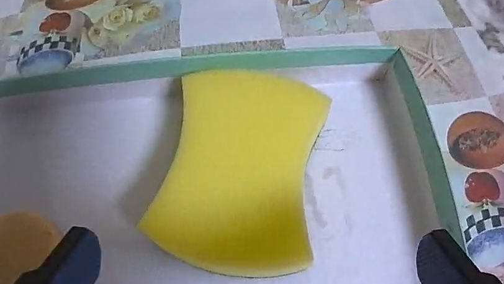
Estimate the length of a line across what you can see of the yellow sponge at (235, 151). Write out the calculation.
Physical size ~ 9.7 cm
Opposite edges: (222, 273), (244, 70)
Size in the image = sqrt((244 - 222)**2 + (273 - 70)**2) = 204 px
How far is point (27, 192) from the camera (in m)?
0.19
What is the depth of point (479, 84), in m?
0.23
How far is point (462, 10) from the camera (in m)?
0.26
